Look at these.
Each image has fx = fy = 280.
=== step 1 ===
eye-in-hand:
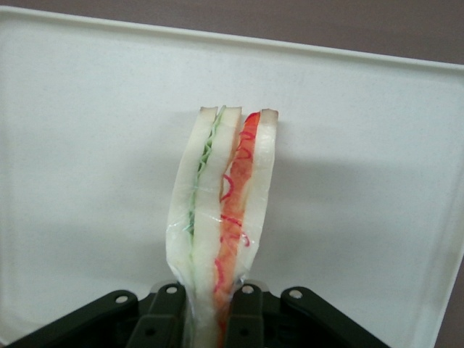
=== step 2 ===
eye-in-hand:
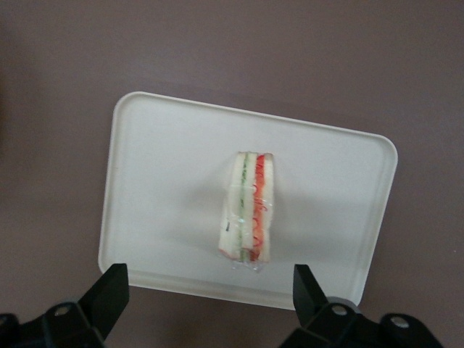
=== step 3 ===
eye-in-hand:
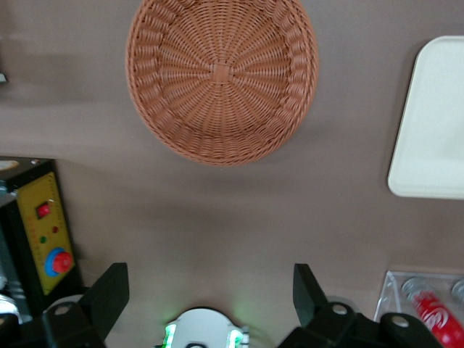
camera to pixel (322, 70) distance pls 18.1 inches
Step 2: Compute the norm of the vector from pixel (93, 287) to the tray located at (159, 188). 10.4 inches
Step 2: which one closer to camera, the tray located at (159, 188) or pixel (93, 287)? Pixel (93, 287)
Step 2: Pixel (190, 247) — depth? 15.5 inches
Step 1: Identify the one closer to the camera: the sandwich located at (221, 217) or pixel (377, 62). The sandwich located at (221, 217)
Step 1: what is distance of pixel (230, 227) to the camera 5.1 inches
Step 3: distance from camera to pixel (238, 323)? 27.1 inches
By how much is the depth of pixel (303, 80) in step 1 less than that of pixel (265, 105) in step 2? 6.6 inches
